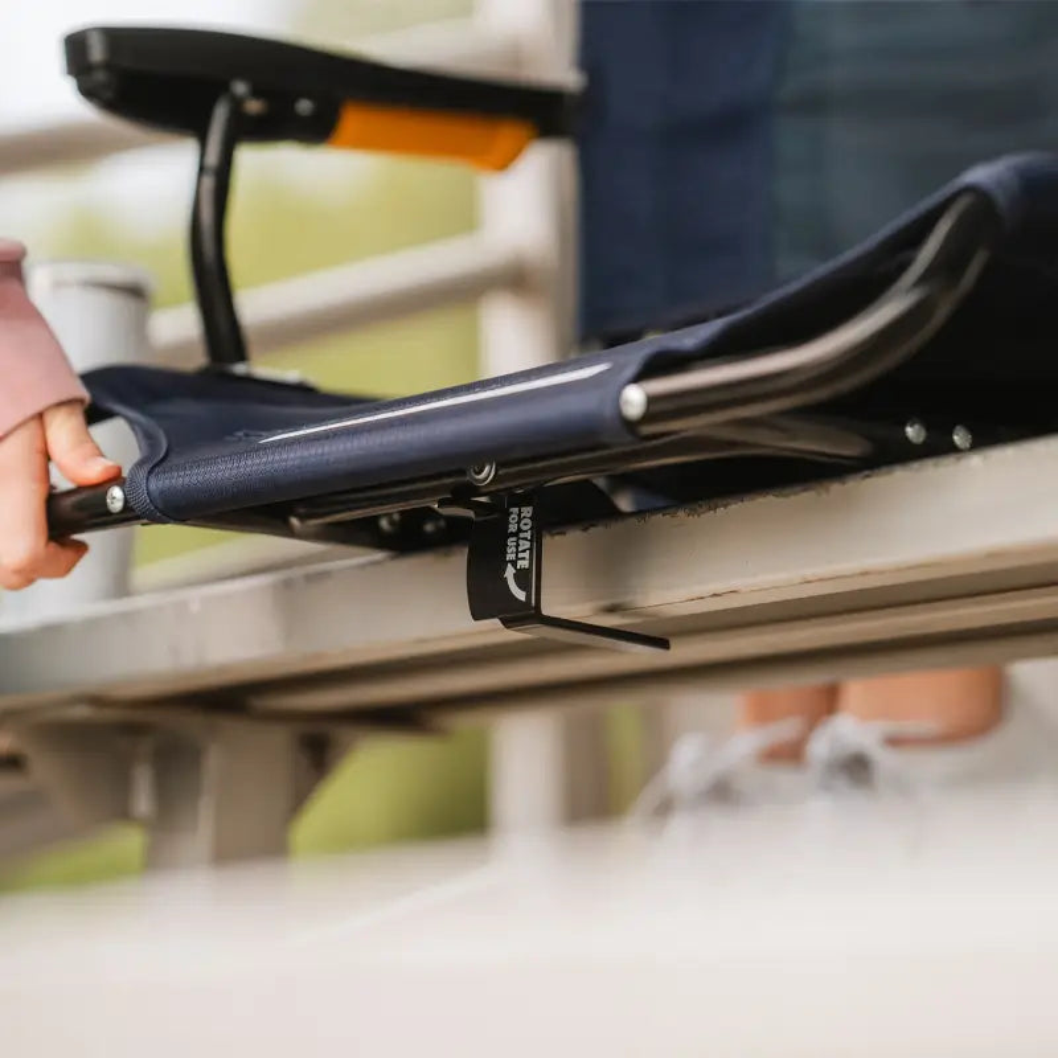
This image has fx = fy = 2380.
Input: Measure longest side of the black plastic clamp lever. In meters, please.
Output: 0.11
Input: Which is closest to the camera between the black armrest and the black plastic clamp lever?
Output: black plastic clamp lever
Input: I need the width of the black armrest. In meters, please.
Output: 0.06
